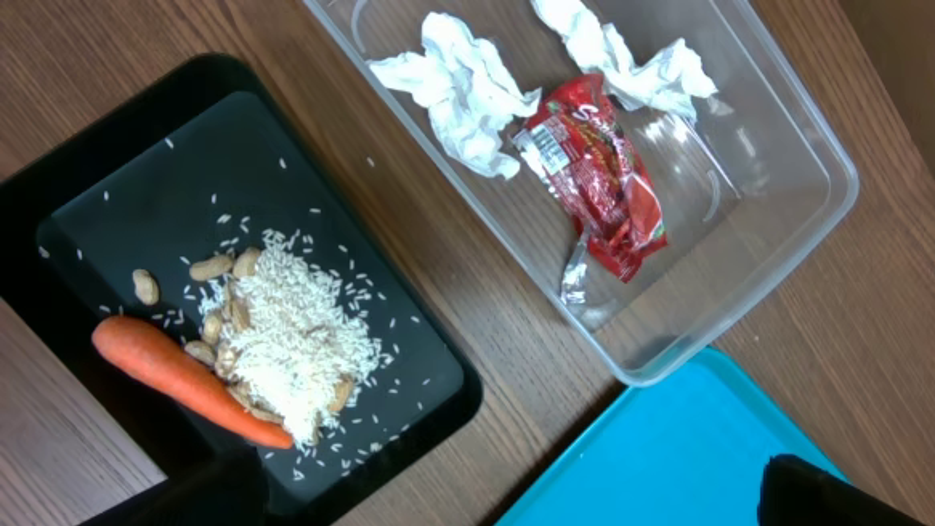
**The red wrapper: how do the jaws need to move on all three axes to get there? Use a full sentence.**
Relative to the jaws and in their own frame, the red wrapper is 39 mm to the right, 6 mm up and 282 mm forward.

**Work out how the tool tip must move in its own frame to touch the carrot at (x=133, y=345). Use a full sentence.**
Using the gripper's own axes, the move from the fingertips to the carrot at (x=133, y=345) is 228 mm to the left, 93 mm down and 190 mm forward.

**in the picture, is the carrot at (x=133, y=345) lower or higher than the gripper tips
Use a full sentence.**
In the picture, the carrot at (x=133, y=345) appears higher than the gripper tips.

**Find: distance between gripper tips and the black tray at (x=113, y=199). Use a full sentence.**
The black tray is located 352 mm from the end effector's fingertips.

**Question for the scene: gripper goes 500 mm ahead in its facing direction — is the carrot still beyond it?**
No.

